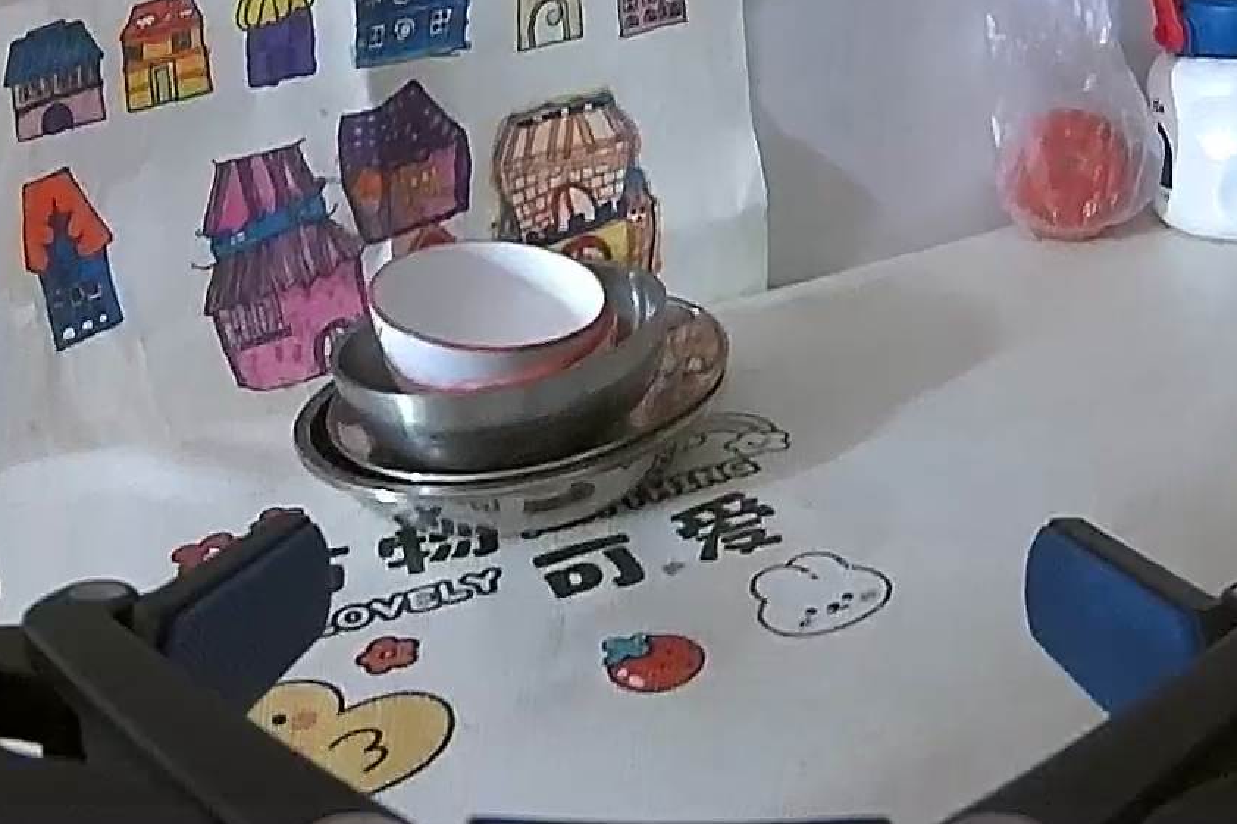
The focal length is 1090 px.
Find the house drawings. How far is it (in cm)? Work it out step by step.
Pixel: (373, 125)
Edge pixels: (341, 178), (467, 139)
Size in the image = √((467 − 341)² + (178 − 139)²) = 132 px
True size ≈ 6.1 cm
Distance from the camera = focal length × true size / size in the image = 1090 × 6.1 / 132 = 50.4 cm
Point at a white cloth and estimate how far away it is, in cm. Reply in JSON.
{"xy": [1181, 419], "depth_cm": 36.4}
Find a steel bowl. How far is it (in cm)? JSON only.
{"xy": [506, 404], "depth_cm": 34.7}
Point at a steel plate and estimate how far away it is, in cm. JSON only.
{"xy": [667, 404], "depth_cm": 38.0}
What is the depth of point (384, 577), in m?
0.338
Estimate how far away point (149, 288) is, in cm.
45.5
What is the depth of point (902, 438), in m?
0.391
